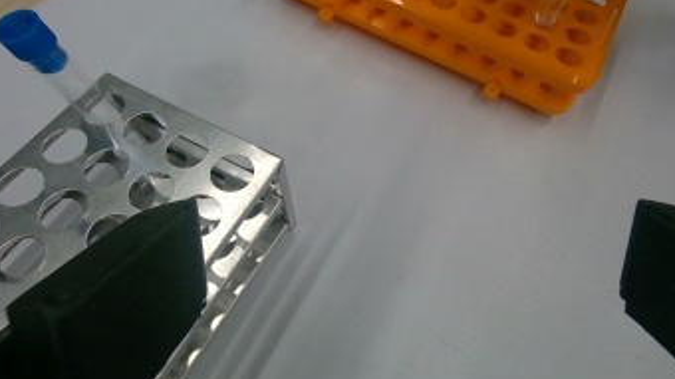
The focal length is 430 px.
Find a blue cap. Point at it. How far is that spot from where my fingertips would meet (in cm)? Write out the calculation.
Where the fingertips would meet: at (410, 213), depth: about 11.4 cm
Blue cap: at (24, 32), depth: about 15.3 cm
Ahead = object depth - fingertip depth = 15.3 - 11.4 = 3.9 cm
Right of the fingertips: about -13.4 cm
Down from the fingertips: about -6.2 cm
Straight-line distance = sqrt(ahead^2 + right^2 + down^2) = sqrt(3.9^2 + (-13.4)^2 + (-6.2)^2) = 15.3 cm
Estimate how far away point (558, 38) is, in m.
0.280
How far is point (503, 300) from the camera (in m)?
0.246
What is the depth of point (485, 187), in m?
0.280
